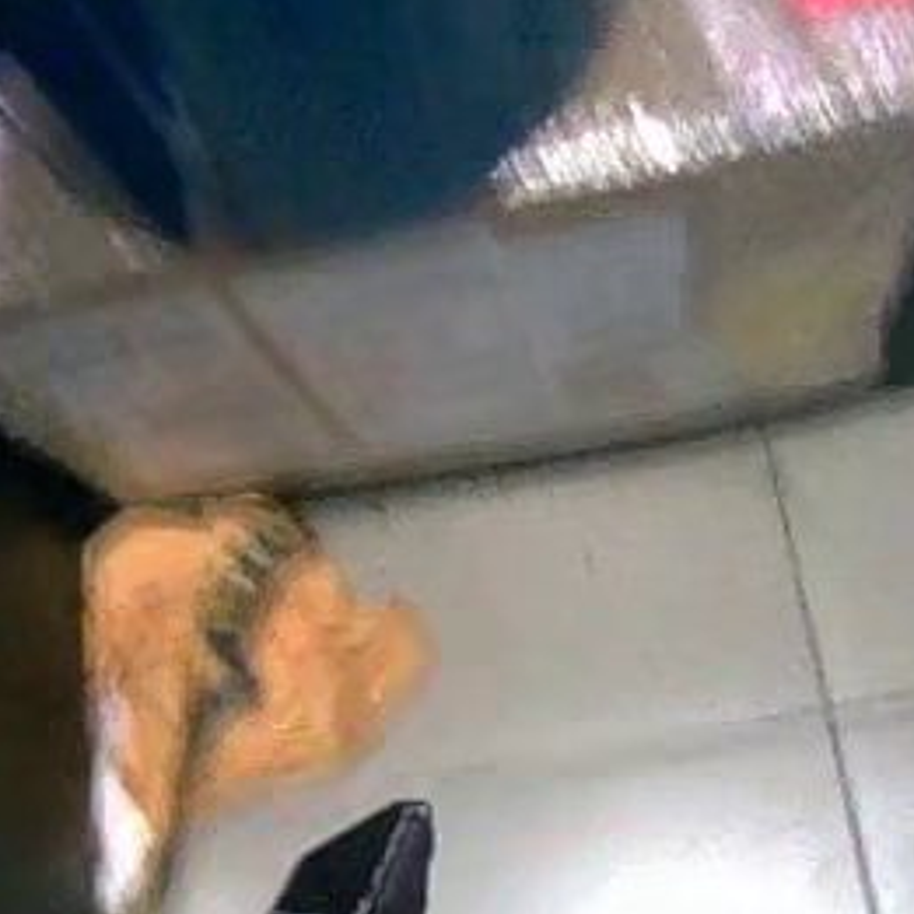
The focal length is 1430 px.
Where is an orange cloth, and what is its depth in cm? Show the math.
Location: (222, 670)
Edge pixels: (77, 567), (261, 783)
Apparent size = sqrt((261 - 77)**2 + (783 - 567)**2) = 284 px
Actual size ~ 14.0 cm
Distance from the camera = focal length * actual size / apparent size = 1430 * 14.0 / 284 = 70.5 cm
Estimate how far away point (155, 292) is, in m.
0.516
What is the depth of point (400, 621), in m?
0.715
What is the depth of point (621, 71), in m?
0.490
